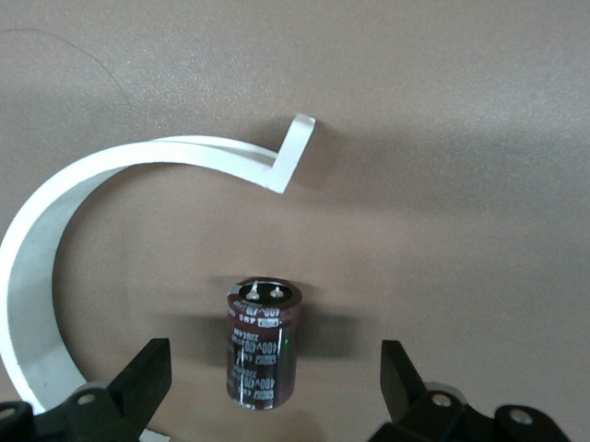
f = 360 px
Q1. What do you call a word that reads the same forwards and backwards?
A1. A word that reads the same both ways is called a palindrome.

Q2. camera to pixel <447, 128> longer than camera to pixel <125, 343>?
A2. No.

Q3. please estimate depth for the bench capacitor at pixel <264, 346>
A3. 13.7 cm.

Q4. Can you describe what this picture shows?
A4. A dark cylindrical capacitor stands on a plain greyish-brown surface beside a curved white strip, with two black gripper fingers at the bottom edge.

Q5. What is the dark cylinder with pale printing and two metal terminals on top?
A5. It is an electrolytic capacitor.

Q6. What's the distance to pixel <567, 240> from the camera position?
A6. 14.9 cm.

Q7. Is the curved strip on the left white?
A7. Yes, it's white.

